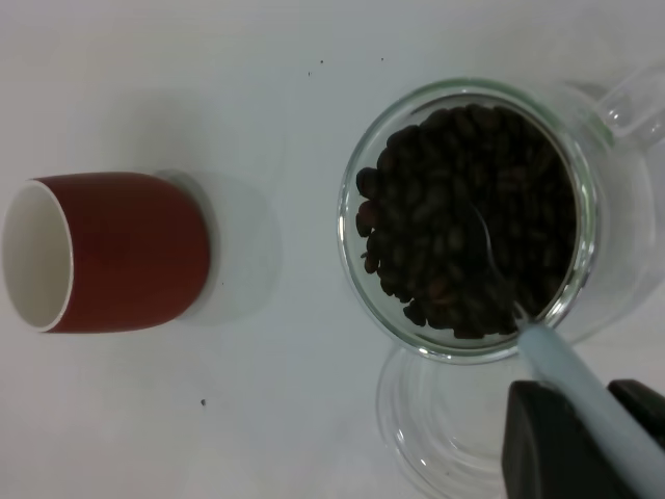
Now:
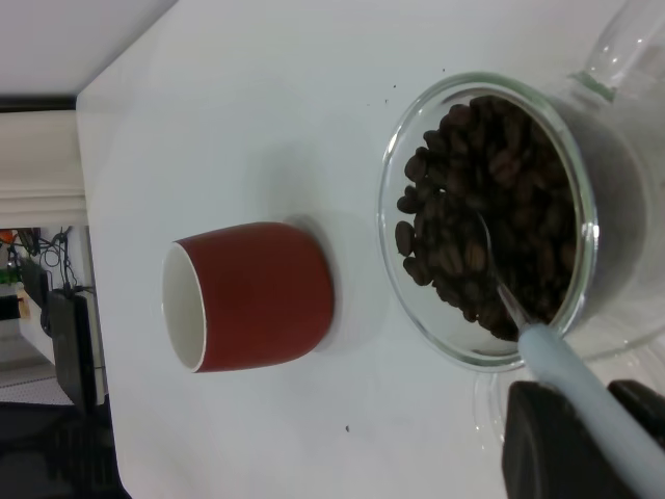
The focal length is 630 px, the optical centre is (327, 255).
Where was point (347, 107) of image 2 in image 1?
[259, 70]
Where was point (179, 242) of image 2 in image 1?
[40, 181]
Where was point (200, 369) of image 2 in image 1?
[52, 329]
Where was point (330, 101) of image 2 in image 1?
[238, 59]
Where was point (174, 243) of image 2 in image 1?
[31, 181]
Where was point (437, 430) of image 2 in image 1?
[312, 410]
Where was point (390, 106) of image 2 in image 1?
[312, 80]
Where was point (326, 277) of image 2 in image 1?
[204, 243]
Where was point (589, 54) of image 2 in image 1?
[539, 78]
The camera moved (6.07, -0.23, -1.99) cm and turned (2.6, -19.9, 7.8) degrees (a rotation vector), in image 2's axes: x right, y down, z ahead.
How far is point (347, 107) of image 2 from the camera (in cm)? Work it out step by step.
In image 1: (259, 70)
Lens distortion: small
Corrected for the turn = (259, 70) rotated by (-2.6, 19.9, -7.8) degrees = (457, 94)
Shift in x = 457 - 347 = 110 px
Pixels from centre = 457 - 327 = 130 px
Depth = (focal length · move right - pixels from centre · move ahead) / shift = (630 · 6.07 - 130 · (-1.99)) / 110 = (3824.1 - (-258.7)) / 110 = 4082.8 / 110 = 37.1 cm
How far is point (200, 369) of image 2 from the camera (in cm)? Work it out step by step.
In image 1: (52, 329)
Lens distortion: small
Corrected for the turn = (52, 329) rotated by (-2.6, 19.9, -7.8) degrees = (298, 371)
Shift in x = 298 - 200 = 98 px
Pixels from centre = 298 - 327 = -29 px
Depth = (focal length · move right - pixels from centre · move ahead) / shift = (630 · 6.07 - (-29) · (-1.99)) / 98 = (3824.1 - 57.71) / 98 = 3766.39 / 98 = 38.4 cm
